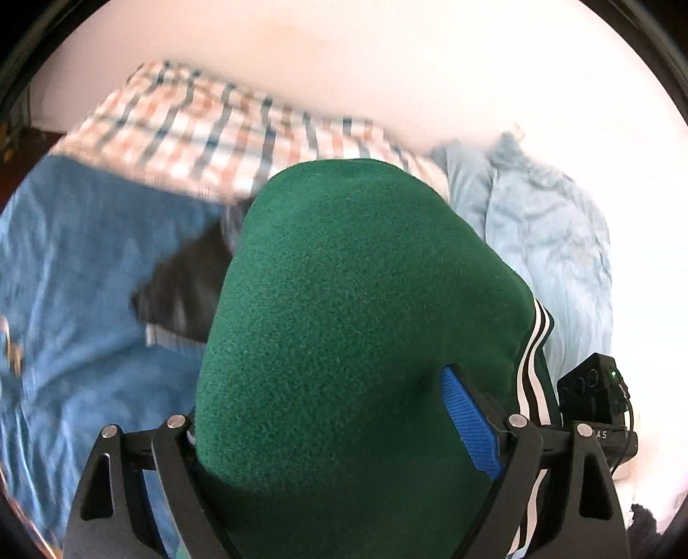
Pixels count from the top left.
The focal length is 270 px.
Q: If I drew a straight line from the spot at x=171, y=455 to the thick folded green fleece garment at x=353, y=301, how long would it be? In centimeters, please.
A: It's about 7.9 centimeters.
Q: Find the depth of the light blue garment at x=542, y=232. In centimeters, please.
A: Roughly 60.5 centimeters.
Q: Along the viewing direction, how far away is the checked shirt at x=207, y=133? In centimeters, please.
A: Depth: 45.8 centimeters.
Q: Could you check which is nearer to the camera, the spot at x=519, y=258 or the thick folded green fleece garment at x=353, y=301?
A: Pretty sure it's the thick folded green fleece garment at x=353, y=301.
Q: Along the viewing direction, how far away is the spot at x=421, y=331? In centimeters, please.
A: About 10.4 centimeters.
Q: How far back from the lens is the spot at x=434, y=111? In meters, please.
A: Approximately 0.696 meters.
